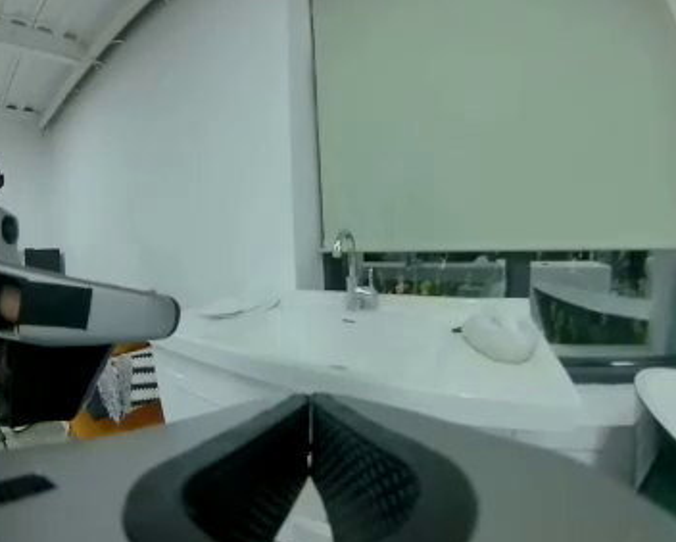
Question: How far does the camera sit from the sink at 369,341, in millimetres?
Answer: About 723mm.

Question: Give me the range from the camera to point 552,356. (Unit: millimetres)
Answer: The depth is 487mm.

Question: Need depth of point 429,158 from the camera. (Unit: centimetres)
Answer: Point 429,158 sits about 99.8cm away.

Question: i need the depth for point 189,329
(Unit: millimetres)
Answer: Approximately 732mm.

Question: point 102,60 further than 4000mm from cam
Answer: No.

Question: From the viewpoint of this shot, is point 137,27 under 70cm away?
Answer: No.

